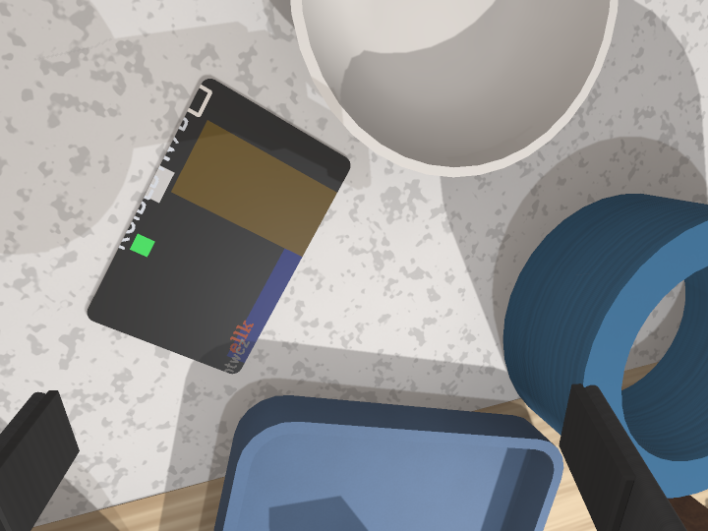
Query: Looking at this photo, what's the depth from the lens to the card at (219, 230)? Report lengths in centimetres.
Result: 17.3
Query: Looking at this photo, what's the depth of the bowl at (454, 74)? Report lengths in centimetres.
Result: 17.7
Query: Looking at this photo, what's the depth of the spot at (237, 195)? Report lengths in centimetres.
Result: 17.1
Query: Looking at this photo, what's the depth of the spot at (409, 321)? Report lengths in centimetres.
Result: 20.1
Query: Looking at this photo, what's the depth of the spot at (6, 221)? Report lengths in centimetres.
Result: 15.6
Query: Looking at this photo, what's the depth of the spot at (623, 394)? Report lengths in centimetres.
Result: 23.6
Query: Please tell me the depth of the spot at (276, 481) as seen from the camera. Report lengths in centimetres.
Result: 20.0
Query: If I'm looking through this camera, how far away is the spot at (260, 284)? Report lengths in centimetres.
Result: 18.1
